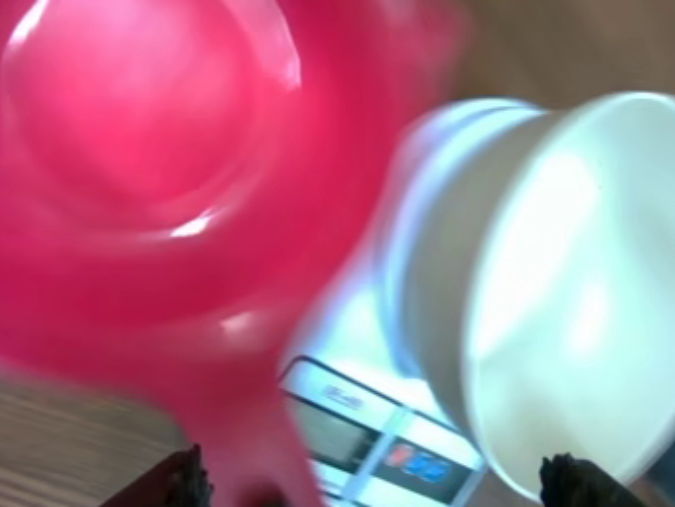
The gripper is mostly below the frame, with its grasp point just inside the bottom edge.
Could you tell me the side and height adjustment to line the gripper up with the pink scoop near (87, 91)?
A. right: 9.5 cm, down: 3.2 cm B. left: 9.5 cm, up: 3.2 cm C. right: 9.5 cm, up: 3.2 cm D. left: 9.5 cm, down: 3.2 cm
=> B
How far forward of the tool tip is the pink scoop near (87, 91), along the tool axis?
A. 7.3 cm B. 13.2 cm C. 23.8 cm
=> B
